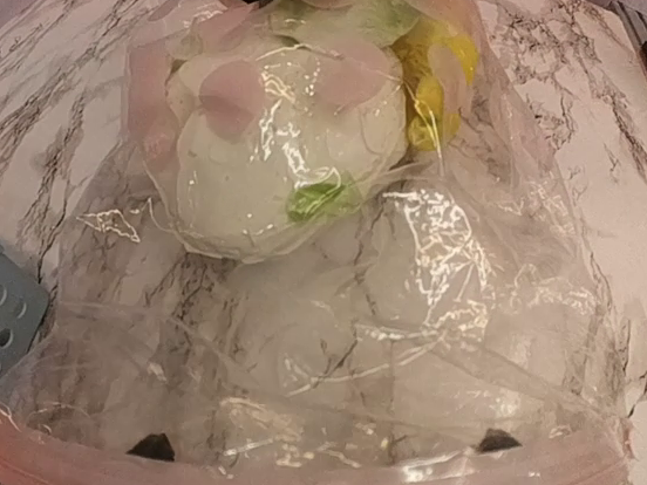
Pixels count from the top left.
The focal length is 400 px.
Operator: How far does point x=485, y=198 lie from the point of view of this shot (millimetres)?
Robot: 191 mm.
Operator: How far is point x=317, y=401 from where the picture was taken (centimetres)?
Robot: That's 14.5 cm.
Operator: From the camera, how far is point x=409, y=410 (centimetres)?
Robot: The depth is 14.2 cm.
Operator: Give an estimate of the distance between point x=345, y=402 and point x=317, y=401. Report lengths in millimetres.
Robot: I'd say 11 mm.
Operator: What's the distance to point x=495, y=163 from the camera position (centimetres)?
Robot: Somewhere near 20.3 cm.
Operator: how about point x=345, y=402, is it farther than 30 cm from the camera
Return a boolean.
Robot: false
